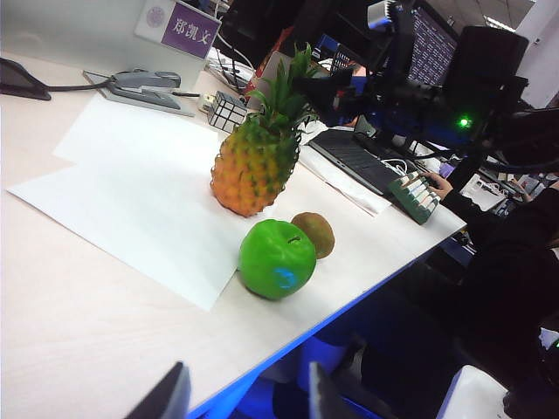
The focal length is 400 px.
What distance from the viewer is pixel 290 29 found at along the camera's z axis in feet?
3.753

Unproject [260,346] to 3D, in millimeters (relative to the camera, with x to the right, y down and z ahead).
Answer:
(-23, 121, 355)

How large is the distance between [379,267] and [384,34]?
355 millimetres

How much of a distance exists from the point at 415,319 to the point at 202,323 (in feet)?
2.500

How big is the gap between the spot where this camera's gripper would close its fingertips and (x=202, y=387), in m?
0.221

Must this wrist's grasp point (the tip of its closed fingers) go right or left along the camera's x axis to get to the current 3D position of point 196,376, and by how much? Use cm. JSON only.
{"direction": "left", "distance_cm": 5.8}

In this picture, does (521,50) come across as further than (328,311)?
No

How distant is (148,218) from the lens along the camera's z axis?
42.6cm

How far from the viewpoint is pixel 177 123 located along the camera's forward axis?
705mm

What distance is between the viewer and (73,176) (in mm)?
421

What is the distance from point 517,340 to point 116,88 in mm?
917

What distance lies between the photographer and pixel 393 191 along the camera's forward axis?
3.307ft

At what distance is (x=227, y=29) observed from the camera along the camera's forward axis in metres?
1.135

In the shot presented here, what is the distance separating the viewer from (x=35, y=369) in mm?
240

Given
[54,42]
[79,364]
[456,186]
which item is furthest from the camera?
[456,186]

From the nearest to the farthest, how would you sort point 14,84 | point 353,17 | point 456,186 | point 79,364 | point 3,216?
point 79,364 < point 3,216 < point 14,84 < point 353,17 < point 456,186

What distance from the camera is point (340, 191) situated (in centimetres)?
86.8

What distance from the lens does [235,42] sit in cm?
115.5

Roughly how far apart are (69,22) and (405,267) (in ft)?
2.273

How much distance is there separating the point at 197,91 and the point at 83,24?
32.0 cm

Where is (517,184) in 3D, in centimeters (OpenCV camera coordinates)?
(182.4, -20.6, 315.5)

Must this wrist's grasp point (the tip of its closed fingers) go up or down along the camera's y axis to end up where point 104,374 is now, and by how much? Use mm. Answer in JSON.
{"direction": "down", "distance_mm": 69}

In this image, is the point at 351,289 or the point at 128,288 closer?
the point at 128,288

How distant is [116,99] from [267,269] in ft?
1.437

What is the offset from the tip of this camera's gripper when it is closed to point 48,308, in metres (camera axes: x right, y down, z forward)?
(-0.158, 0.031, 0.184)

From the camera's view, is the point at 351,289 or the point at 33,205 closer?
the point at 33,205

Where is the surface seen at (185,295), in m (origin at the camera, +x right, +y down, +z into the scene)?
(-0.091, 0.076, 0.357)
